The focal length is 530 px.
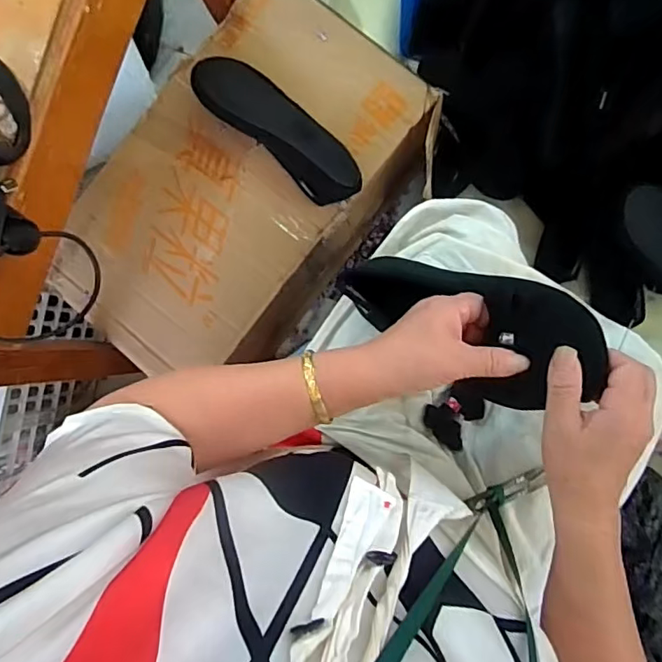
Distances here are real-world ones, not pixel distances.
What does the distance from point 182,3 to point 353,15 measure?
0.331m

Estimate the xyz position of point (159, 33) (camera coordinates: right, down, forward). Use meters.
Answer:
(-0.331, -0.576, 1.035)

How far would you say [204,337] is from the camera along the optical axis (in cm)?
74.2

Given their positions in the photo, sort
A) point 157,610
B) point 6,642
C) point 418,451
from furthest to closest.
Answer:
point 418,451
point 157,610
point 6,642

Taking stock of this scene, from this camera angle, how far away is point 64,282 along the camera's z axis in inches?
30.44

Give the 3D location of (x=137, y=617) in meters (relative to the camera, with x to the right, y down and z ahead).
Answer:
(-0.071, 0.106, 0.197)

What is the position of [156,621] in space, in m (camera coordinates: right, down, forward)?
(-0.066, 0.109, 0.201)

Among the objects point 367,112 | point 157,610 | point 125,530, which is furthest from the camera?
point 367,112

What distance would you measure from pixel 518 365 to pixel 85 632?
0.339 metres

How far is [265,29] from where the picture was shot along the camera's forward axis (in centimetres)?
73.4

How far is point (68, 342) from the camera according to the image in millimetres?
653

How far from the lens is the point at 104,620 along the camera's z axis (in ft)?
0.622

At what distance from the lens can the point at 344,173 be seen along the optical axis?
69.6 centimetres

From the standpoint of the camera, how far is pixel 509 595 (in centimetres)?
35.9

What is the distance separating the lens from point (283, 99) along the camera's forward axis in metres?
0.702

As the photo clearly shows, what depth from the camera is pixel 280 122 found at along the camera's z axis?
2.286 feet

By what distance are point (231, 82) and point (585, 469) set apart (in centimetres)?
60.6

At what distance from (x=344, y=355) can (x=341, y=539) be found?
15.6cm

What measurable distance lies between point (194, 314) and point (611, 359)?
52.3 centimetres

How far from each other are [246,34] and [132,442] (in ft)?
2.076

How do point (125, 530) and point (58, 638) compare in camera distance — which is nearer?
point (58, 638)

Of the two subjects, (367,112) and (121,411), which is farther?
(367,112)

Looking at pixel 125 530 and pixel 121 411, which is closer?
pixel 125 530
